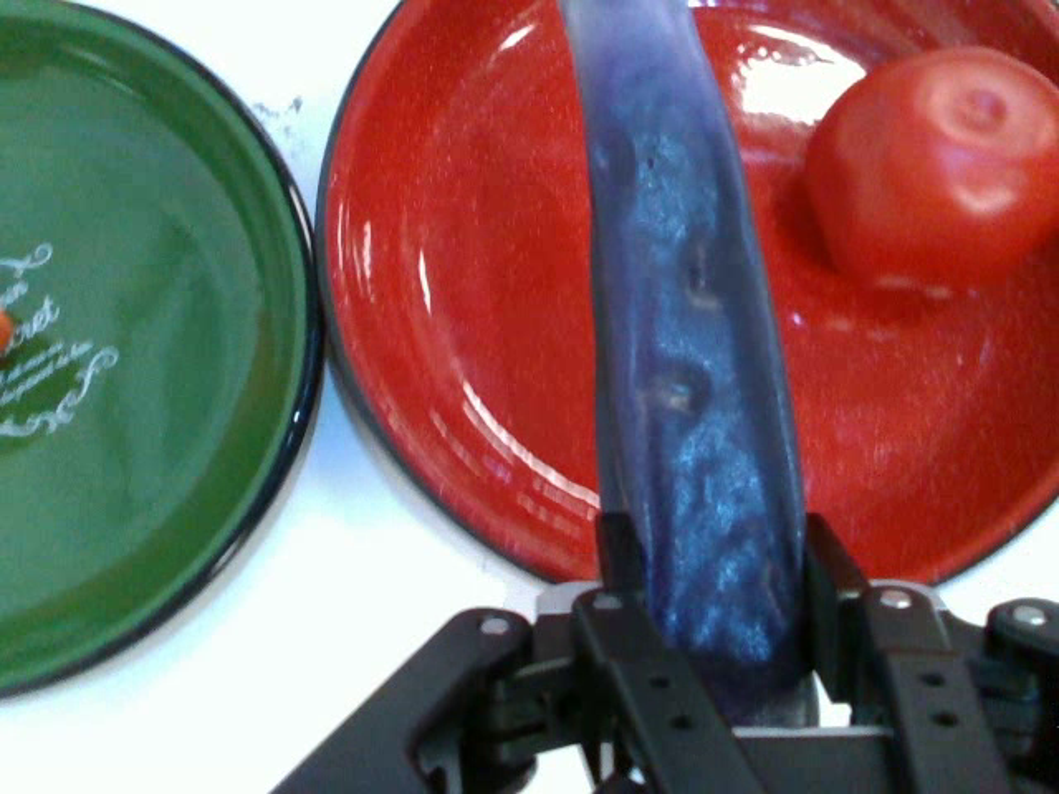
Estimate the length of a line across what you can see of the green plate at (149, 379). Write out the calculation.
Actual size ≈ 18.3 cm
Edges: (161, 40), (161, 621)
Apparent size = 621 - 40 = 581 px
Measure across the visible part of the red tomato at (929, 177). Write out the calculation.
Actual size ≈ 6.9 cm
Edges: (929, 52), (929, 291)
Apparent size = 291 - 52 = 239 px
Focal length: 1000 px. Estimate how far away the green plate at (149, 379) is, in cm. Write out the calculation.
Depth = focal length × actual size / apparent size = 1000 × 18.3 / 581 = 31.5 cm
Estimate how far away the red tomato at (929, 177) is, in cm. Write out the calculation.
Depth = focal length × actual size / apparent size = 1000 × 6.9 / 239 = 28.9 cm
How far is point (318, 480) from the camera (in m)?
0.325
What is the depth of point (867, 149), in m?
0.290
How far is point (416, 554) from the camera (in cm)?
31.8
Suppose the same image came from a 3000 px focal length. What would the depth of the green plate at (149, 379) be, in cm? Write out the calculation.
Depth = focal length × actual size / apparent size = 3000 × 18.3 / 581 = 94.5 cm
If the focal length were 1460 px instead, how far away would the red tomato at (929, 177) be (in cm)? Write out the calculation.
Depth = focal length × actual size / apparent size = 1460 × 6.9 / 239 = 42.2 cm
